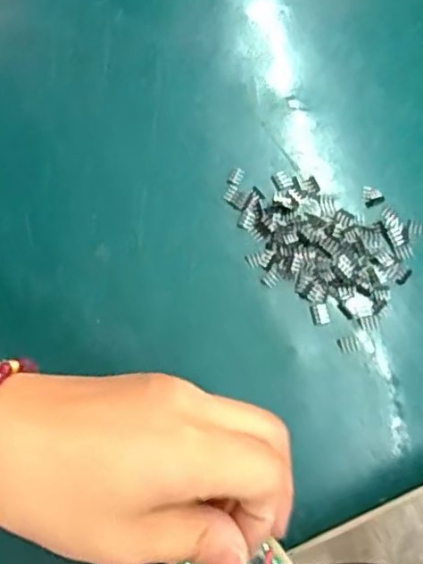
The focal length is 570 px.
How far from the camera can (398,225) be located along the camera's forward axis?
34.5 cm

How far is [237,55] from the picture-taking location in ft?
1.186

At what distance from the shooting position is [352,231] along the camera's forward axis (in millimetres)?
339

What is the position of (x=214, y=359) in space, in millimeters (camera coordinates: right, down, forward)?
(0, 39, 320)

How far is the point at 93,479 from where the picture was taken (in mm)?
212

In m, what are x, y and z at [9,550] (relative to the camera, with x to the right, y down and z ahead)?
(-0.105, 0.136, 0.309)

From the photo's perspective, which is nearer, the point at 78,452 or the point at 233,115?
the point at 78,452

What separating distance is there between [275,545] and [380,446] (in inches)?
3.26

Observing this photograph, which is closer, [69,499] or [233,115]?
[69,499]

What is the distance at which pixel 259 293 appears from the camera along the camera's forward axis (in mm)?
330

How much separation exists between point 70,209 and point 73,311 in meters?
0.060

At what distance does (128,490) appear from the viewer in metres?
0.213

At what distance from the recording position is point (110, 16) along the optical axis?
352 millimetres

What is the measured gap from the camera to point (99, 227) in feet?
1.070

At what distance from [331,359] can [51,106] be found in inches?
8.58

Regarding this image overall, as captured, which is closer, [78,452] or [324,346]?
[78,452]

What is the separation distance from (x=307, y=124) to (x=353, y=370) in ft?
0.475

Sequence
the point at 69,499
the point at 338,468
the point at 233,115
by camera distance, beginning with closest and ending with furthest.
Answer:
1. the point at 69,499
2. the point at 338,468
3. the point at 233,115

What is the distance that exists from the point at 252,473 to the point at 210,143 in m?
0.195

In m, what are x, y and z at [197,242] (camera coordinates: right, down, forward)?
(-0.009, -0.024, 0.331)

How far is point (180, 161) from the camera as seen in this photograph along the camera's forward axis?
0.343m

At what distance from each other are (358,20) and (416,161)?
0.104 meters

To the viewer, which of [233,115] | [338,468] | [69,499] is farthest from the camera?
[233,115]
